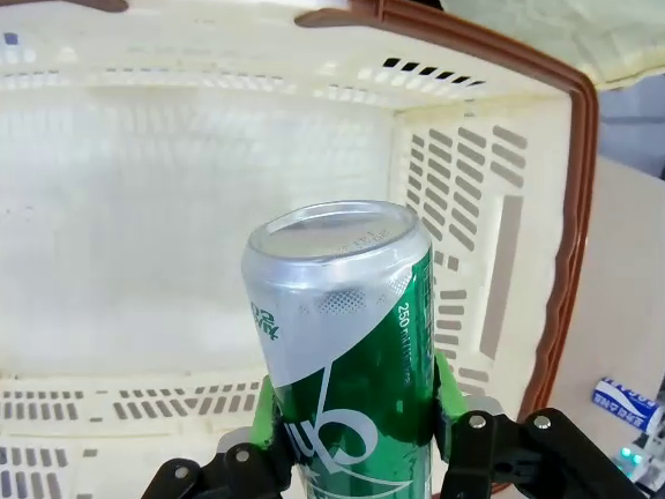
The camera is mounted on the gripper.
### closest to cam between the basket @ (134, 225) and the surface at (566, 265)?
surface at (566, 265)

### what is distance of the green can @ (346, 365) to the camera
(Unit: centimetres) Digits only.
9.8

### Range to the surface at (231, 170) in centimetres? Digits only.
32.2

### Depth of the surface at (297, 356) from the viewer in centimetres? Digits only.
10.0

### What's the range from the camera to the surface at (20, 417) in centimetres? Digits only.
22.8

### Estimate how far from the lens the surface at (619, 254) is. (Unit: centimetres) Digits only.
54.4

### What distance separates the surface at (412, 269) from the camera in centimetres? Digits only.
9.8

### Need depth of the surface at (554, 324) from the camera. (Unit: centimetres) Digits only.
20.7

